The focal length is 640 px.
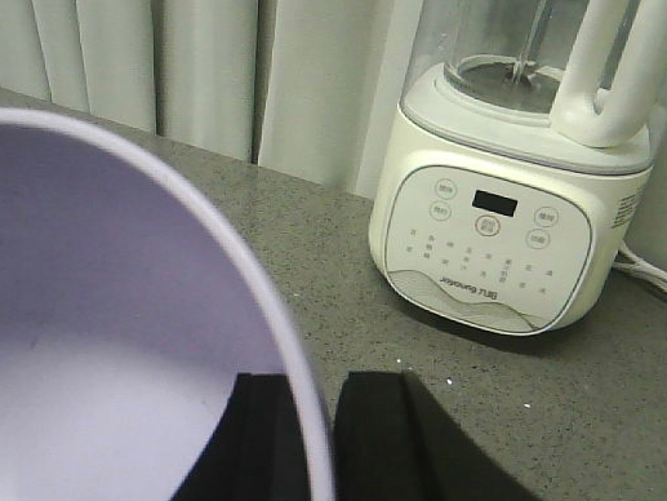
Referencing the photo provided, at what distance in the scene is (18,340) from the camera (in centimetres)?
15.1

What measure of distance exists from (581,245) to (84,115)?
0.628 metres

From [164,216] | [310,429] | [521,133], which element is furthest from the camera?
[521,133]

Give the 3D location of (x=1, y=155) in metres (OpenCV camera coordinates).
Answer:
(-0.061, -0.017, 0.117)

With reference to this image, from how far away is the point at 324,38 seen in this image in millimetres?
656

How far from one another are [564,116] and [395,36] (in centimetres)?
22.2

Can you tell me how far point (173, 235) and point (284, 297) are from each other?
43.6 cm

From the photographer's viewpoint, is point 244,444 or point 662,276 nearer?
point 244,444

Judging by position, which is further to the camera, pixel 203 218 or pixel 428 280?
pixel 428 280

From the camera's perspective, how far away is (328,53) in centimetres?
66.4

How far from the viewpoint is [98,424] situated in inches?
5.88

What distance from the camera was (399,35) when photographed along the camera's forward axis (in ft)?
2.059

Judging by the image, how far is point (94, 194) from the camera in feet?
0.403

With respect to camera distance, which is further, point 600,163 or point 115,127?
point 115,127

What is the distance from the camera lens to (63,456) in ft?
0.492

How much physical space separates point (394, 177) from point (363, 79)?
21.7 centimetres

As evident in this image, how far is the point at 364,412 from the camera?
0.331 ft

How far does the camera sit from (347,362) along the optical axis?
0.501 metres

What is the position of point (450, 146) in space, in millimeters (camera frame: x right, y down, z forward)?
(86, -76, 467)

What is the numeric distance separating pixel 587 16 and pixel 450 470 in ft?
1.433

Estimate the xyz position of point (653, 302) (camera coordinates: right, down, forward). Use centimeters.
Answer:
(30.4, 5.0, 61.6)

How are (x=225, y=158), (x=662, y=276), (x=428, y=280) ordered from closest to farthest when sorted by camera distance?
(x=428, y=280) < (x=662, y=276) < (x=225, y=158)

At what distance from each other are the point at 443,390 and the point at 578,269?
0.134 meters
